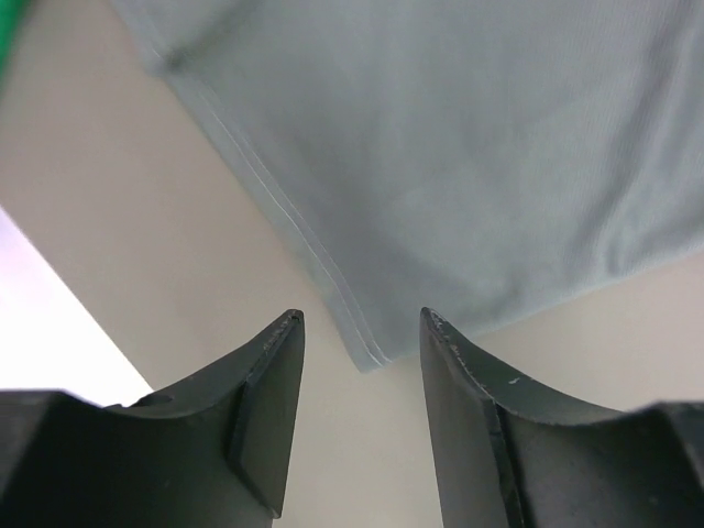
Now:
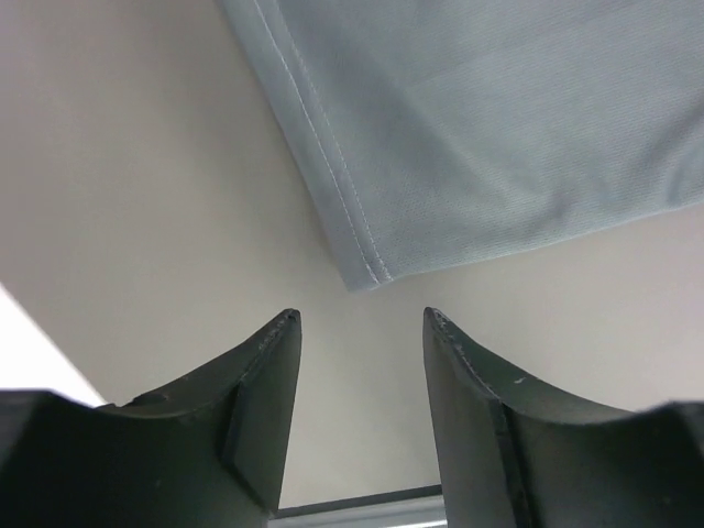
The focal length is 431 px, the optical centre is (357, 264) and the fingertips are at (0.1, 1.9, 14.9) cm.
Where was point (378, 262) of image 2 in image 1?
[376, 348]
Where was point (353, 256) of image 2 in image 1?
[358, 346]
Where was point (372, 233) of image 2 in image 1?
[369, 325]
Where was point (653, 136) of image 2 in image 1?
[580, 221]
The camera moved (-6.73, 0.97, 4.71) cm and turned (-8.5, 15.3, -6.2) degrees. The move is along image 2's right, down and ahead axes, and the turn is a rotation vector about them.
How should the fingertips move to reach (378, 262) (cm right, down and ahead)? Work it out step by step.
In image 1: (376, 348)
Lens distortion: small
Without the rotation = (376, 348) rotated by (8.5, -15.3, 6.2) degrees = (254, 279)
Disparity in x = 254 − 378 = -124 px
Pixels from centre = 254 − 357 = -103 px
Depth = (focal length × move right − pixels from centre × move ahead) / disparity = (431 × (-6.73) − (-103) × 4.71) / (-124) = (-2900.63 − (-485.13)) / (-124) = -2415.5 / (-124) = 19.5 cm
Right of the camera = (x − centre x) × depth / focal length = (378 − 357) × 19.5 / 431 = 1.0 cm
Down from the camera = (y − centre y) × depth / focal length = (262 − 264) × 19.5 / 431 = -0.1 cm
Offset = (right, down, depth) − fingertips = (1.0, -0.1, 19.5) − (0.1, 1.9, 14.9) = (0.9, -2.0, 4.6) cm
If I closed now, would that point be between the fingertips? no
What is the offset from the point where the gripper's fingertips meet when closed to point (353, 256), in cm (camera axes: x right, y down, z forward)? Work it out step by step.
In image 1: (358, 346)
Lens distortion: small
Without the rotation = (358, 346) rotated by (8.5, -15.3, 6.2) degrees = (235, 276)
Disparity in x = 235 − 353 = -118 px
Pixels from centre = 235 − 357 = -122 px
Depth = (focal length × move right − pixels from centre × move ahead) / disparity = (431 × (-6.73) − (-122) × 4.71) / (-118) = (-2900.63 − (-574.62)) / (-118) = -2326.01 / (-118) = 19.7 cm
Right of the camera = (x − centre x) × depth / focal length = (353 − 357) × 19.7 / 431 = -0.2 cm
Down from the camera = (y − centre y) × depth / focal length = (256 − 264) × 19.7 / 431 = -0.4 cm
Offset = (right, down, depth) − fingertips = (-0.2, -0.4, 19.7) − (0.1, 1.9, 14.9) = (-0.3, -2.3, 4.8) cm
If I closed now, would that point be between the fingertips? no
